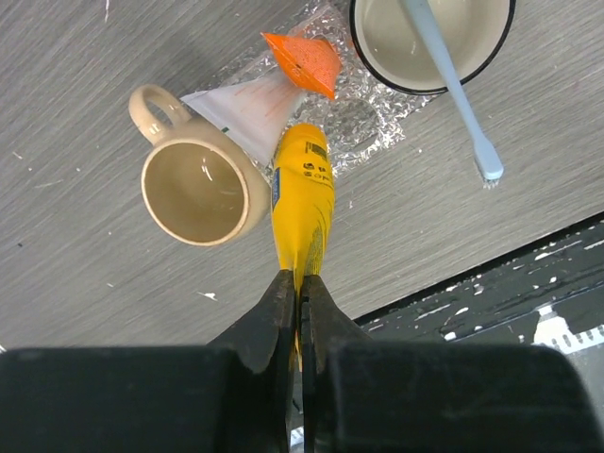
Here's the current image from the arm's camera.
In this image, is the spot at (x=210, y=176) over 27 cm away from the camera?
yes
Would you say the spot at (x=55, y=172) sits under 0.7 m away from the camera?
yes
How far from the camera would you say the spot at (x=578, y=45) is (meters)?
0.30
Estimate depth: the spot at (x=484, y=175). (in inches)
8
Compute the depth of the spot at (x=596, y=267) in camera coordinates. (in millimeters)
372
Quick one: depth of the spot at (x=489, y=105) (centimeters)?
33
